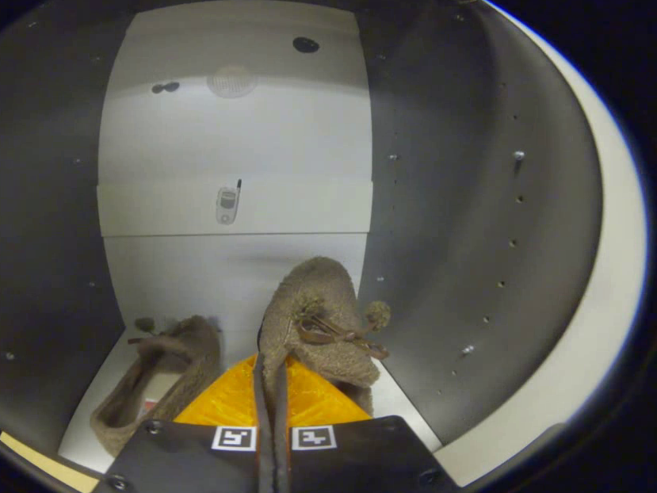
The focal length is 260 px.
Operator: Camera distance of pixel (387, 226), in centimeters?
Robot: 29.5 cm.
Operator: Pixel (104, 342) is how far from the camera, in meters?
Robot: 0.206 m.
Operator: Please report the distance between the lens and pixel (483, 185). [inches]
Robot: 6.3 in.
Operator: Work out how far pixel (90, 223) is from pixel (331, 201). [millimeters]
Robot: 294 mm.
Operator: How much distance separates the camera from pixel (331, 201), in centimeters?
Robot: 31.4 cm.
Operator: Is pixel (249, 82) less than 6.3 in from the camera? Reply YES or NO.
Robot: NO.
